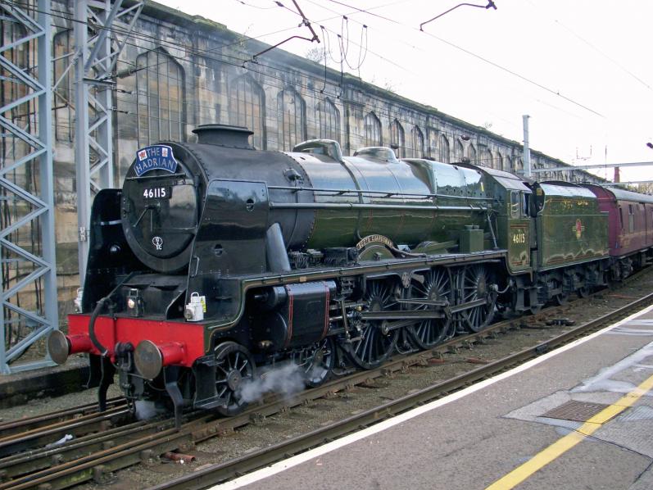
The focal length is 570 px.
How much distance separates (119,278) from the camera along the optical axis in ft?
22.4

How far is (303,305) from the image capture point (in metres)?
6.22

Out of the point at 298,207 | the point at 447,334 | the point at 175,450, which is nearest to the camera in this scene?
the point at 175,450

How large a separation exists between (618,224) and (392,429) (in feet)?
48.6

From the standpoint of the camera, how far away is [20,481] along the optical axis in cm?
435

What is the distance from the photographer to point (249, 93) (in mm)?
16142

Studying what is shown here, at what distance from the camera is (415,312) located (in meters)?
8.59

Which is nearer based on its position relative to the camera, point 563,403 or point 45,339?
point 563,403

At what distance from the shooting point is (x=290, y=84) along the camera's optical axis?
17.5 m

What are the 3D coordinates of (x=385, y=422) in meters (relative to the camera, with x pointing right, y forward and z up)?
(0.56, 5.46, -1.70)

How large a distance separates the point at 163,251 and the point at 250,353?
1455 millimetres

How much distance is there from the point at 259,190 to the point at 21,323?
7.32 meters

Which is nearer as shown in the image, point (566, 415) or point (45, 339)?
point (566, 415)

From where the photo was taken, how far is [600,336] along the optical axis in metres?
9.46

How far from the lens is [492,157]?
114 ft

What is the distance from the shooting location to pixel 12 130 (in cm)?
782

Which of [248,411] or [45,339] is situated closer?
[248,411]

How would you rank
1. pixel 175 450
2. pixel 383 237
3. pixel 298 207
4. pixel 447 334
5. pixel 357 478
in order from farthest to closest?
pixel 447 334, pixel 383 237, pixel 298 207, pixel 175 450, pixel 357 478

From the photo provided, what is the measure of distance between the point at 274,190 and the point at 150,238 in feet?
4.90

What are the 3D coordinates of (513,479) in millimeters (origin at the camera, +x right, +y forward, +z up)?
(1343, 4101, -1687)

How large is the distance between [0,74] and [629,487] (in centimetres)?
1153

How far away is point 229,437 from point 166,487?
1.45 m

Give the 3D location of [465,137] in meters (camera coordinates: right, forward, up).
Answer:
(6.71, 27.50, 5.19)
